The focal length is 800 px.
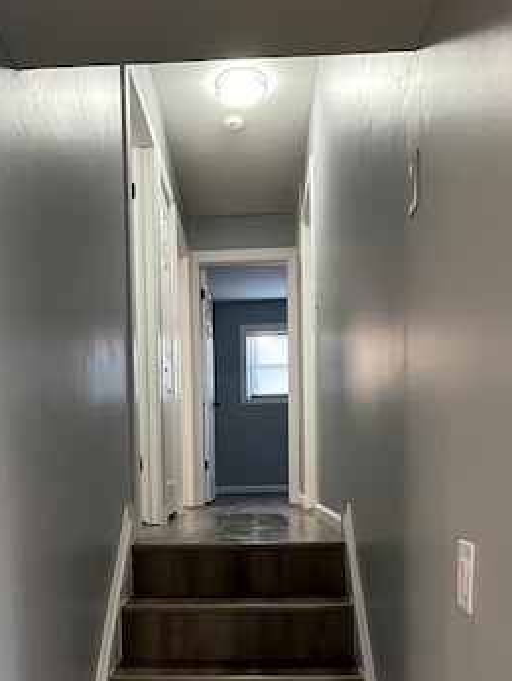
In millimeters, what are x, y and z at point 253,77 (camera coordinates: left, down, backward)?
(29, -1189, -4174)

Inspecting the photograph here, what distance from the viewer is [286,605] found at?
2706mm

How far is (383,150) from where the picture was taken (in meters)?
2.42

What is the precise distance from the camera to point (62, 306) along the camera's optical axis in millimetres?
2228

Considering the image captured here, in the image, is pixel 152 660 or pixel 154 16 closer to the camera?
pixel 154 16

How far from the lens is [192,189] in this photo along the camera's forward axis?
5.78 meters

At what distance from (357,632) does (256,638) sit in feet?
1.16

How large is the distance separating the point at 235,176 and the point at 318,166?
4.53ft

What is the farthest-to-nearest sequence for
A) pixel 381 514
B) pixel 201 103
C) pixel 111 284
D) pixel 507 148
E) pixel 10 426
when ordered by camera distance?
1. pixel 201 103
2. pixel 111 284
3. pixel 381 514
4. pixel 10 426
5. pixel 507 148

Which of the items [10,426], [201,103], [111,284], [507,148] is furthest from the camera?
[201,103]

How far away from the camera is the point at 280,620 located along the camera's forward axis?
2681 millimetres

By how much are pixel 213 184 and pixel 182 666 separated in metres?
3.74

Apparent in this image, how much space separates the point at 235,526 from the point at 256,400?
14.1 feet

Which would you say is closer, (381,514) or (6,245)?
(6,245)

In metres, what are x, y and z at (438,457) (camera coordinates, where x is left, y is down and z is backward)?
(-0.36, 0.24, -1.57)

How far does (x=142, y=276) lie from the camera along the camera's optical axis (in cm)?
396

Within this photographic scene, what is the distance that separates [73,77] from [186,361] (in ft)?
11.0

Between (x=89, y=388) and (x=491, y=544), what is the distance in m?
1.63

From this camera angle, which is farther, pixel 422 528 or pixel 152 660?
pixel 152 660

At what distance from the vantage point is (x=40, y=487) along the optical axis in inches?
74.8

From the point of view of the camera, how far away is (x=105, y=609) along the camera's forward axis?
2.57 m

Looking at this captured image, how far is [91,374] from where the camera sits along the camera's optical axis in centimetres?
260

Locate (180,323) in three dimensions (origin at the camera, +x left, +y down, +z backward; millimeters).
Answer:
(547, -73, -5782)
